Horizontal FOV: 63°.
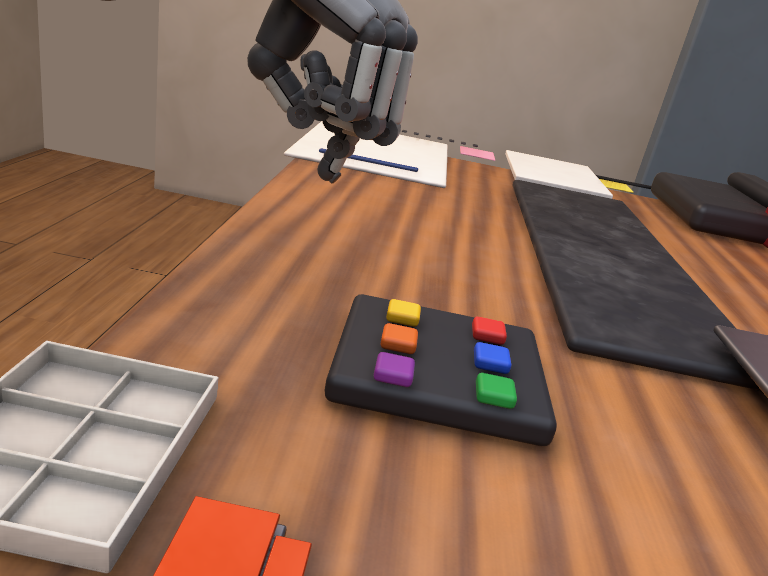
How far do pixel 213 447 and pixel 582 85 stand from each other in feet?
8.676

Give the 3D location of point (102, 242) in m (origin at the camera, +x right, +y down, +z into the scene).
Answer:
(-1.084, -0.175, 2.408)

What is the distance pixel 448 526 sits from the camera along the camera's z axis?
0.390 metres

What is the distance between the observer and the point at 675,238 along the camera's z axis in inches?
43.41

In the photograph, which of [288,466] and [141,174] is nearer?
[288,466]

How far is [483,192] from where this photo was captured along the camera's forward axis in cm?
115.3

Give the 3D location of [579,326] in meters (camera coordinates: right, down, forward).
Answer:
(0.204, 0.040, 0.652)

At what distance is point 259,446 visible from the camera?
0.426 m

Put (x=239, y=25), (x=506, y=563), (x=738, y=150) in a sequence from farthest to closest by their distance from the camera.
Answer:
(x=239, y=25) → (x=738, y=150) → (x=506, y=563)

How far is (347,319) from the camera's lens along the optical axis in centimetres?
56.5

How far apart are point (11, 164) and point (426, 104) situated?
200.7cm

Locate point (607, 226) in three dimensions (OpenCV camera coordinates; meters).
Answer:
(0.367, -0.101, 1.025)

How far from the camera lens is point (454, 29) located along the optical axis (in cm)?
264.0

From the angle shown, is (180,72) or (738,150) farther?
(180,72)

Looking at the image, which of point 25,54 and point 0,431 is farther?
point 25,54

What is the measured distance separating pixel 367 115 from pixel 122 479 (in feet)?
0.824

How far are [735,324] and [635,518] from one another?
0.460 m

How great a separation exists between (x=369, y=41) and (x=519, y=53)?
8.616 ft

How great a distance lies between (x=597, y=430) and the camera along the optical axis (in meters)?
0.516

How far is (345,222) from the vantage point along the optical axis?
86.8cm

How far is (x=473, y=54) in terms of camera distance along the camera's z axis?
2.672 meters

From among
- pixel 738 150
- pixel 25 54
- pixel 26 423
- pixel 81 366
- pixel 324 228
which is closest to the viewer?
pixel 26 423

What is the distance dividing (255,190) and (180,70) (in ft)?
2.045
